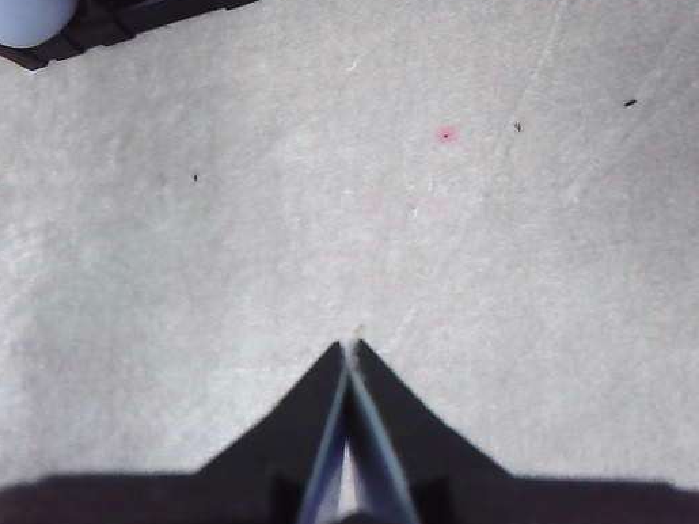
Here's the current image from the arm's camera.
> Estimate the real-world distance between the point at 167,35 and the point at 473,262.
In the real scene, the point at 167,35 and the point at 473,262 are separated by 26.1 centimetres, point to point.
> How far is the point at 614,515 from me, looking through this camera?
The distance from the camera to the point at 614,515 is 5.5 centimetres.
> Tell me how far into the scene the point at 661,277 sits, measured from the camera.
Relative to the camera, the point at 661,277 sits at a depth of 28.6 centimetres.
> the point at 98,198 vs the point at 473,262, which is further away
For the point at 98,198 versus the point at 473,262, the deeper object is the point at 98,198.
